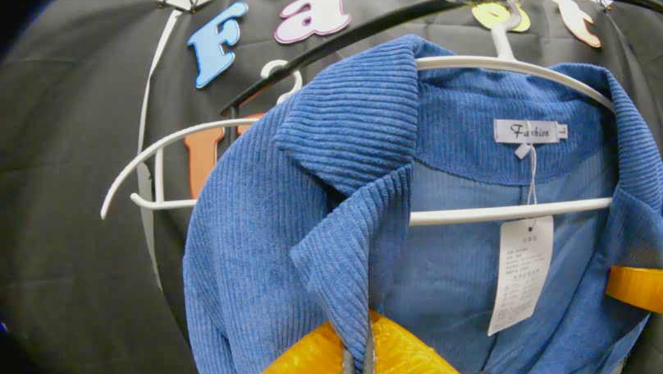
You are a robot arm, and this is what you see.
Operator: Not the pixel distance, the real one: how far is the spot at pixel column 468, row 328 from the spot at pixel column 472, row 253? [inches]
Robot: The real-world distance between the spot at pixel column 468, row 328 and the spot at pixel column 472, row 253 is approximately 2.2 inches.
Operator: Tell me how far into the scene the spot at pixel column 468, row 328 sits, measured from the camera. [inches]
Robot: The camera is separated from the spot at pixel column 468, row 328 by 4.8 inches.
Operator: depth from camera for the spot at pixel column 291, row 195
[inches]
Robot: As far as I can tell, the spot at pixel column 291, row 195 is 4.5 inches from the camera.
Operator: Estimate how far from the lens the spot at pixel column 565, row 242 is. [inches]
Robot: The spot at pixel column 565, row 242 is at a depth of 4.6 inches.
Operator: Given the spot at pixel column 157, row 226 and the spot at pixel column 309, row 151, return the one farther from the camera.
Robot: In this photo, of the spot at pixel column 157, row 226 and the spot at pixel column 309, row 151, the more distant one is the spot at pixel column 157, row 226.
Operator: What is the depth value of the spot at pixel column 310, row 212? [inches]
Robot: The camera sees the spot at pixel column 310, row 212 at a depth of 4.6 inches.
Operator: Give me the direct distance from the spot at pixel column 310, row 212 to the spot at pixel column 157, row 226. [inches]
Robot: Measured point to point, the spot at pixel column 310, row 212 and the spot at pixel column 157, row 226 are 31.3 inches apart.
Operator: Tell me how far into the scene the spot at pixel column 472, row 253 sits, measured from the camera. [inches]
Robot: From the viewpoint of this photo, the spot at pixel column 472, row 253 is 4.9 inches away.
